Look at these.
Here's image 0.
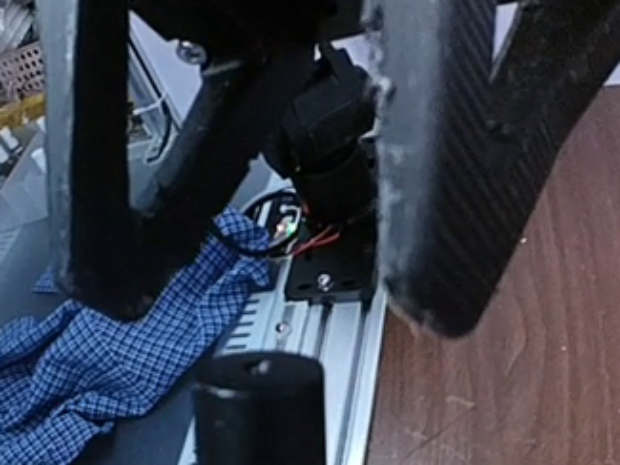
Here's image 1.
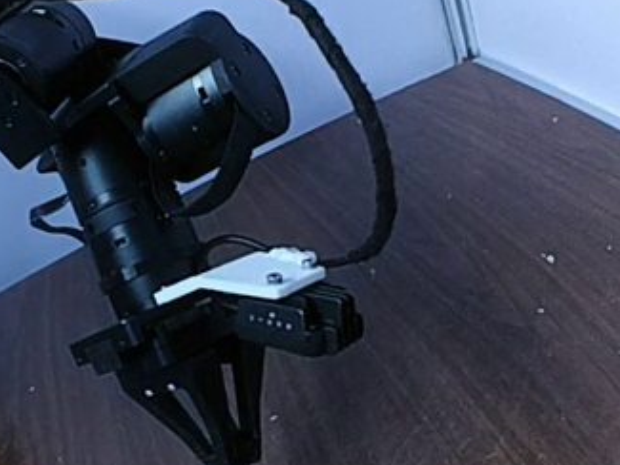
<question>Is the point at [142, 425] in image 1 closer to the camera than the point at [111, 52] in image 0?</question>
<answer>Nope</answer>
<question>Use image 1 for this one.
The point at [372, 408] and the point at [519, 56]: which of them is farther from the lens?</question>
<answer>The point at [519, 56]</answer>
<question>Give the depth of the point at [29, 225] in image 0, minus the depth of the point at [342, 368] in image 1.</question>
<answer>11.1in</answer>
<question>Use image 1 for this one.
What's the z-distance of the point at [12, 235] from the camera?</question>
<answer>29.4in</answer>
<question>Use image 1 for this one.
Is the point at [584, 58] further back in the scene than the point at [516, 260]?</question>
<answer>Yep</answer>
